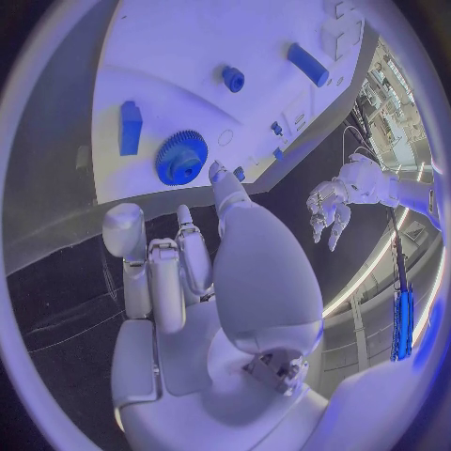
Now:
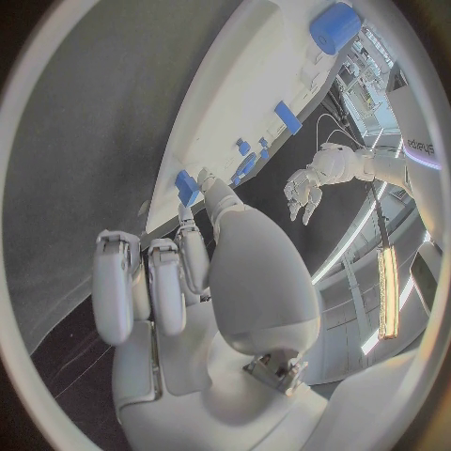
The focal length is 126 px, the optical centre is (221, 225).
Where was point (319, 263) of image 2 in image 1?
[327, 301]
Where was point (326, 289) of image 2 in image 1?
[329, 329]
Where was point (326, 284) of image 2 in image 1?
[330, 323]
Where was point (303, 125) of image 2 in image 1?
[325, 144]
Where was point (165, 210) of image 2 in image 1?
[129, 171]
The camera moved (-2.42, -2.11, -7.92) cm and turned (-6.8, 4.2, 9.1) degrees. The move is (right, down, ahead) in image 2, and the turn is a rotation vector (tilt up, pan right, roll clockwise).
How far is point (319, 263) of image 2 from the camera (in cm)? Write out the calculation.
In image 1: (327, 301)
Lens distortion: too large to triangulate
Depth ≈ 108.6 cm
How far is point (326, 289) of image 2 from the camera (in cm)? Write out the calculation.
In image 1: (329, 329)
Lens distortion: too large to triangulate
Depth ≈ 217.4 cm
